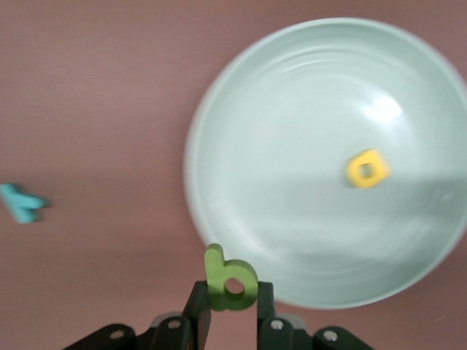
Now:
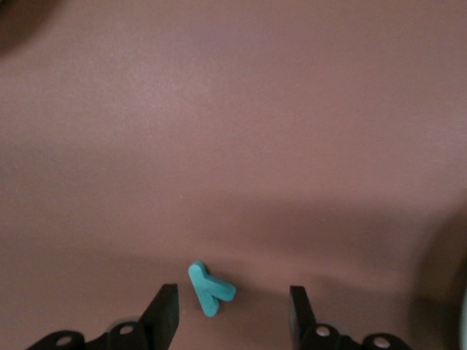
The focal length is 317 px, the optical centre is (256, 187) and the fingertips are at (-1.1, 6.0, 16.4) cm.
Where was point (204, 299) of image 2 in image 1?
[12, 209]
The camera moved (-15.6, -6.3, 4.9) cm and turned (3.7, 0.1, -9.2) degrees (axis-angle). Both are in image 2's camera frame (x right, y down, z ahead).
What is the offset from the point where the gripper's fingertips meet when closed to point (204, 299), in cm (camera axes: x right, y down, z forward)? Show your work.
In image 1: (12, 209)
Lens distortion: small
Corrected for the turn = (12, 209) rotated by (-3.7, -0.1, 9.2) degrees = (8, 190)
Shift in x = 8 - 204 = -196 px
Pixels from centre = 8 - 256 = -248 px
Depth = (focal length · move right - pixels from centre · move ahead) / shift = (317 · (-15.6) - (-248) · 4.9) / (-196) = (-4945.2 - (-1215.2)) / (-196) = -3730 / (-196) = 19.0 cm
Right of the camera = (x - centre x) · depth / focal length = (204 - 256) · 19.0 / 317 = -3.1 cm
Down from the camera = (y - centre y) · depth / focal length = (299 - 187) · 19.0 / 317 = 6.7 cm
Offset = (right, down, depth) - fingertips = (-3.1, 6.7, 19.0) - (-1.1, 6.0, 16.4) = (-2.0, 0.7, 2.6) cm
Between the fingers? no
